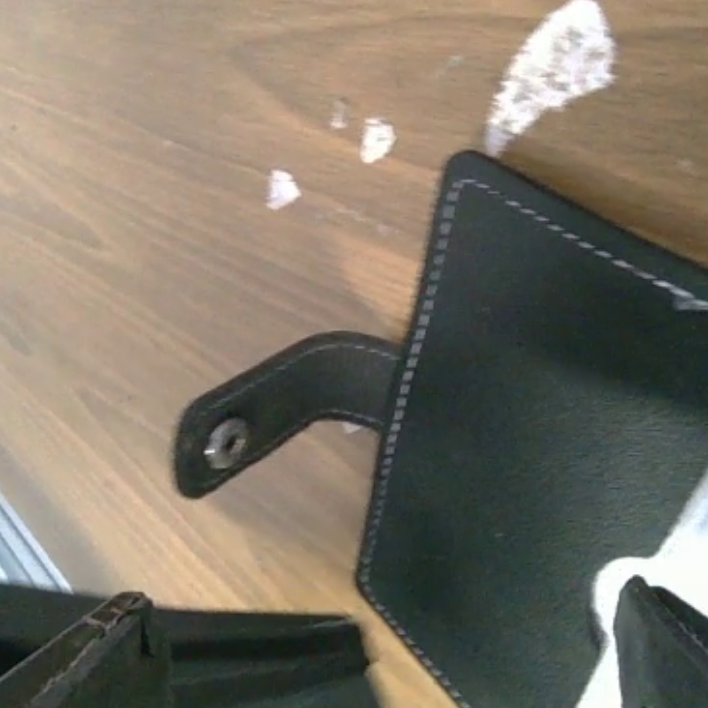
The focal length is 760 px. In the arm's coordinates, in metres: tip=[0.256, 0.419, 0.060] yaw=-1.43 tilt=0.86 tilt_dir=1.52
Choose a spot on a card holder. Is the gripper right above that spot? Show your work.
Card holder: pixel (573, 368)
Where the gripper would land: (580, 525)
Error right in the picture ≈ -0.003 m
Error up in the picture ≈ 0.026 m
Picture right, in the arm's axes = (cos(yaw), sin(yaw)) = (cos(-1.43), sin(-1.43)) = (0.140, -0.990)
Picture up, in the arm's axes = (-sin(yaw), cos(yaw)) = (0.990, 0.140)
Move = error right × picture right + error up × picture up = -0.003 × (0.140, -0.990) + 0.026 × (0.990, 0.140) = (0.025, 0.007) m
Goal = tip + move = (0.256, 0.419) + (0.025, 0.007) = (0.281, 0.426) m
Length of the move = √(0.025² + 0.007²) = 0.026 m
Lined up (within 0.02 m)? 0.026 ≥ 0.02, so no
